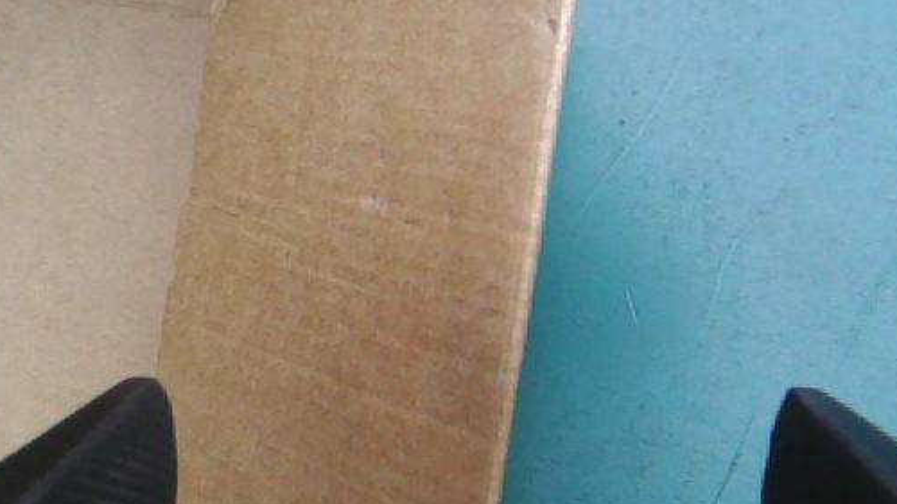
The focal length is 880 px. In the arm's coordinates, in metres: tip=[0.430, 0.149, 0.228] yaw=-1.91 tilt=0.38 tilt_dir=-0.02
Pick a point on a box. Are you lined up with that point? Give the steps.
Box: at (226, 76)
Spot straight below the gripper: (490, 402)
Offset right in the image ≈ -0.063 m
Offset up in the image ≈ 0.062 m
Image right, in the arm's axes = (cos(yaw), sin(yaw)) = (cos(-1.91), sin(-1.91)) = (-0.333, -0.943)
Image up, in the arm's axes = (-sin(yaw), cos(yaw)) = (0.943, -0.333)
Move = offset right × image right + offset up × image up = -0.063 × (-0.333, -0.943) + 0.062 × (0.943, -0.333) = (0.079, 0.039) m
New position = tip + move = (0.430, 0.149) + (0.079, 0.039) = (0.509, 0.188) m
Distance to move = √(0.079² + 0.039²) = 0.088 m
Lined up (within 0.02 m)? 0.088 ≥ 0.02, so no
